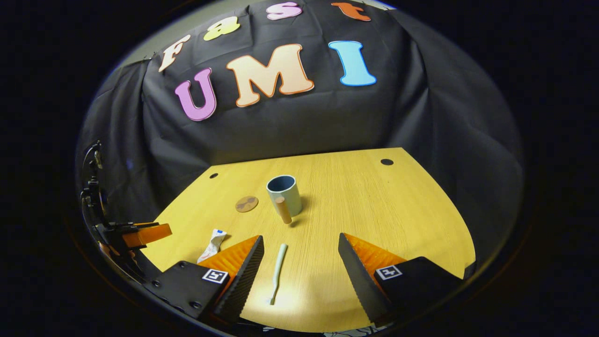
Input: distance camera the wooden peg handle @ (284, 213)
I need it in cm. Roughly is fine.
Output: 33 centimeters
Input: Tell me how far it is between the point at (252, 105) and the slim pale-green plastic toothbrush @ (278, 271). I need it in cm. Roughly is fine.
Output: 72 centimeters
Input: Taking depth into account, what's the distance between the wooden peg handle @ (284, 213) and the round brown coaster @ (246, 203) (cm)? Roughly is fine.
Output: 21 centimeters
Input: Compare the slim pale-green plastic toothbrush @ (278, 271) with the point at (252, 105): which one is closer to the camera?
Output: the slim pale-green plastic toothbrush @ (278, 271)
Input: Distance, the point at (222, 269) to the point at (220, 88) (cm)? Roughly is fine.
Output: 81 centimeters
Input: Tell me if the round brown coaster @ (246, 203) is beyond 20 centimeters from the camera. (Y/N)
Output: Y
Input: Give me the range from the camera to the point at (191, 133). I need it in cm. Roughly is fine.
Output: 70 centimeters
